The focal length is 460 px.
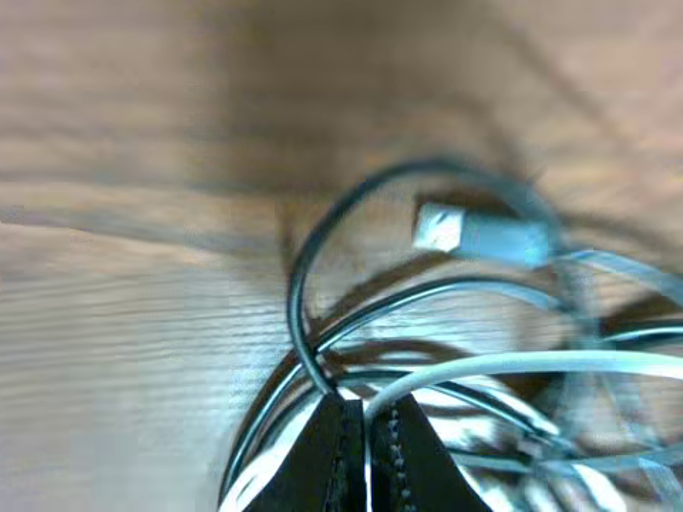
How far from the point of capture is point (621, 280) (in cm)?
15.1

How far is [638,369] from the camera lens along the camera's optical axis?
0.155 metres

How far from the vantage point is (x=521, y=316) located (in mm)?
154

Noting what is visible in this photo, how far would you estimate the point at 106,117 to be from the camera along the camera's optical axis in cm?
14.5

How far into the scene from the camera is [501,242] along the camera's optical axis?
0.490ft

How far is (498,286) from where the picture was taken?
15.1cm

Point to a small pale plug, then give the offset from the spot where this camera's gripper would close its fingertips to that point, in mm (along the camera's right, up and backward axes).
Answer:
(440, 225), offset (27, 44, -54)

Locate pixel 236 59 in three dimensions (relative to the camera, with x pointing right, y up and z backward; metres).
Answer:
(-0.031, 0.060, -0.141)

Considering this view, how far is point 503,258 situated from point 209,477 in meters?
0.127

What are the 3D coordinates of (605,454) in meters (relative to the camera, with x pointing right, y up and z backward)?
(0.096, -0.072, -0.161)

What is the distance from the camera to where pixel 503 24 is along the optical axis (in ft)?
0.455

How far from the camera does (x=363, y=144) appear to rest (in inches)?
5.71

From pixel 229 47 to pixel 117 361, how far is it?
10.8 centimetres

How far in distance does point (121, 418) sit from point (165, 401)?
1.7 centimetres

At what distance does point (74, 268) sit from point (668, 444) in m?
0.215

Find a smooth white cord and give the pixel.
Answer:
[594,361]
